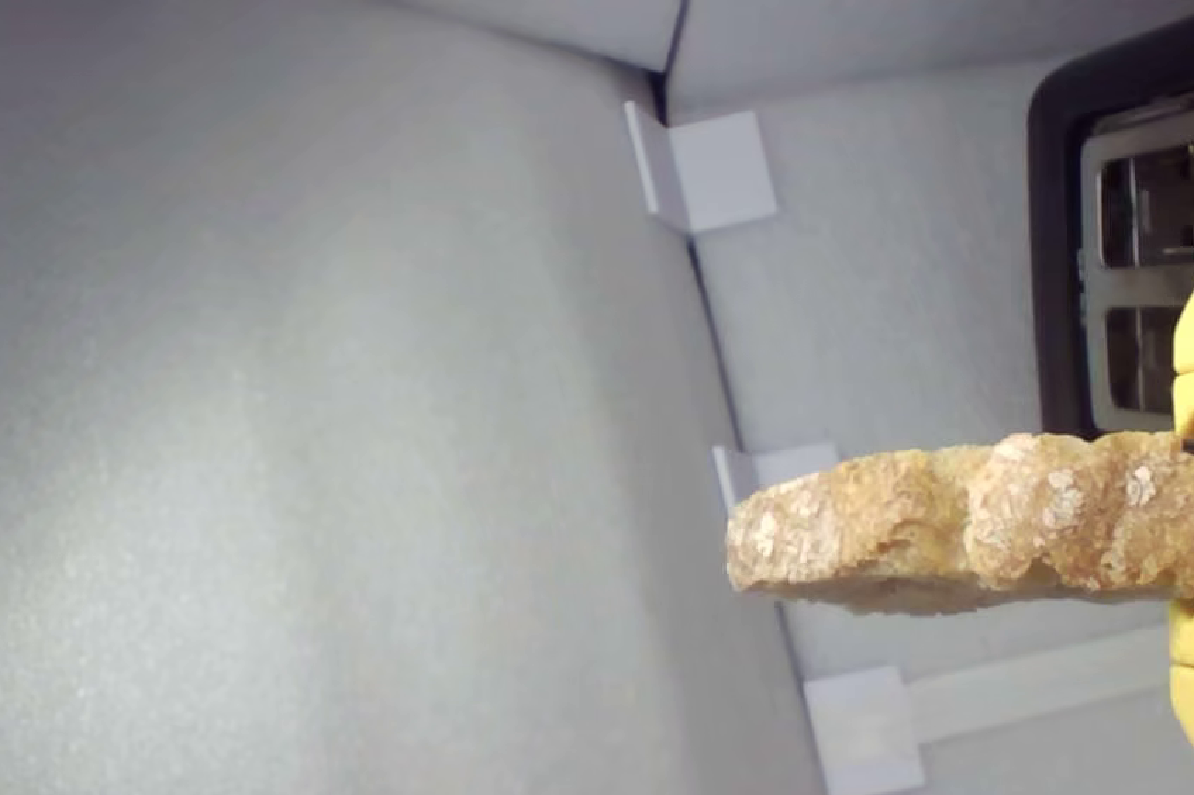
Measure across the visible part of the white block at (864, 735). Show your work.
Real size ≈ 8.0 cm
Endpoints: (851, 673), (877, 794)
Apparent size = √((877 - 851)² + (794 - 673)²) = 124 px
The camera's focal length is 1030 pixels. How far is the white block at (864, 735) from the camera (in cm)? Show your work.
Depth = focal length · real size / apparent size = 1030 · 8.0 / 124 = 66.5 cm
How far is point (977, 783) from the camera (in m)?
0.692
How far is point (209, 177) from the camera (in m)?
0.471
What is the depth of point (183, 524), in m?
0.415
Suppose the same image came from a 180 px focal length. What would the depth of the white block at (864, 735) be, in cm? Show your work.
Depth = focal length · real size / apparent size = 180 · 8.0 / 124 = 11.6 cm
